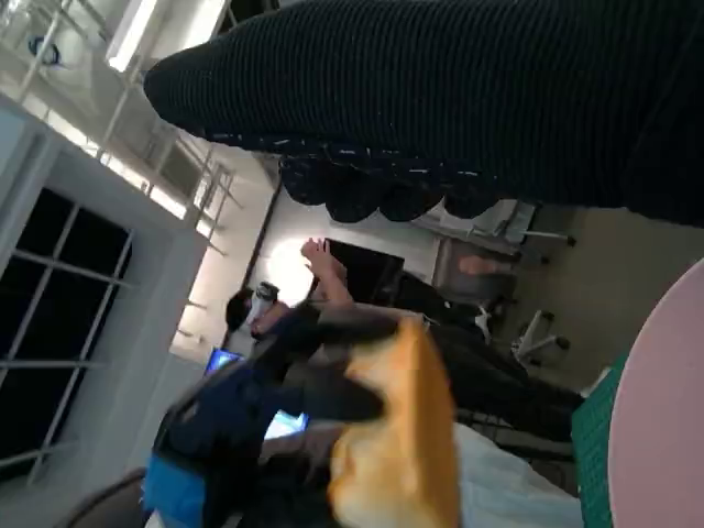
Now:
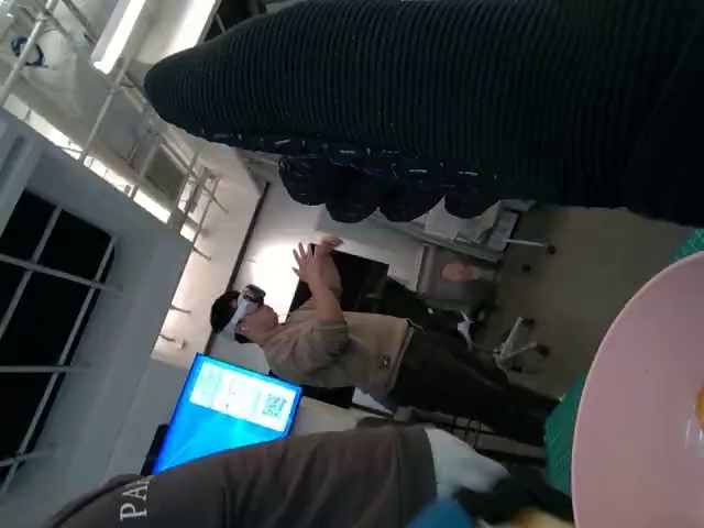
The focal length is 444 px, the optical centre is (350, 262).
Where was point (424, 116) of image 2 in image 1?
on the gripper
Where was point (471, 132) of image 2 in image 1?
on the gripper
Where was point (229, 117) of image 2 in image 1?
on the gripper
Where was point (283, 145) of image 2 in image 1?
on the gripper
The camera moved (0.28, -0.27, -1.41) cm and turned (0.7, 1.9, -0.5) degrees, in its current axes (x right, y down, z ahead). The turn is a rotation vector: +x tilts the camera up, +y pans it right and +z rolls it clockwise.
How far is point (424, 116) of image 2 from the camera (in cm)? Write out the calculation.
Match in image 1: it moves with the camera, so can't triangulate
Depth by eye: about 7.4 cm
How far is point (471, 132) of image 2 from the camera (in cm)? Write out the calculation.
Match in image 1: it moves with the camera, so can't triangulate
Depth by eye: about 7.2 cm
